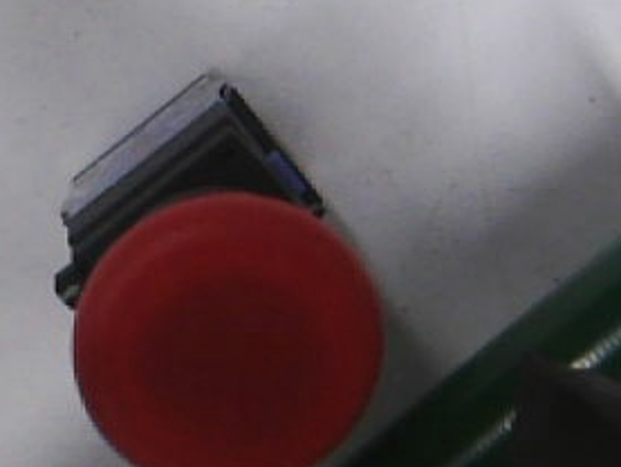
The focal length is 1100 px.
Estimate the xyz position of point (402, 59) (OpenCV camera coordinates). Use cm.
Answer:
(1.7, -3.3, 20.7)

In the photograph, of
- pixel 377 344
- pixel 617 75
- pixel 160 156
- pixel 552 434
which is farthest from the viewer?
pixel 617 75

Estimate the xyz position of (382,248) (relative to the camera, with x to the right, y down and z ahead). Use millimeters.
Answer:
(14, 3, 217)

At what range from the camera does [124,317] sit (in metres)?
0.132

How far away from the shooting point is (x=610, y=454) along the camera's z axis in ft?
0.341

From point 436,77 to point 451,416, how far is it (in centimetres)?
7.5

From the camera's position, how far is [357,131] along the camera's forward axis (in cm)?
21.0

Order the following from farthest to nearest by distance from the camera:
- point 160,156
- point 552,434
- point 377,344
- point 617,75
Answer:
point 617,75 → point 160,156 → point 377,344 → point 552,434

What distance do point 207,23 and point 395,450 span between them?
0.278 feet

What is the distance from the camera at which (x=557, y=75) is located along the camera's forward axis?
0.214 meters

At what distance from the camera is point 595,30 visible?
0.212 meters

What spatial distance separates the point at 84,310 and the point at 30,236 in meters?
0.075

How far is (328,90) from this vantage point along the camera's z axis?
0.206 m

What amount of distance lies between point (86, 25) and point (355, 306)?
8.7 centimetres

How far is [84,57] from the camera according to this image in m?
0.196

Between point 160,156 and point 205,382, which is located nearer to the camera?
point 205,382

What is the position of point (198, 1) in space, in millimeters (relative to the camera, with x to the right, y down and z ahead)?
(-20, -42, 197)

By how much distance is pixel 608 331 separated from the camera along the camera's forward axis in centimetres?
15.5

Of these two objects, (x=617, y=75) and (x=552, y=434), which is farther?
(x=617, y=75)

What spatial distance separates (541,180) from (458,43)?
0.106ft

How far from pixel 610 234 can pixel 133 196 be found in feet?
0.339

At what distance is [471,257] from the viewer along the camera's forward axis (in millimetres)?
221
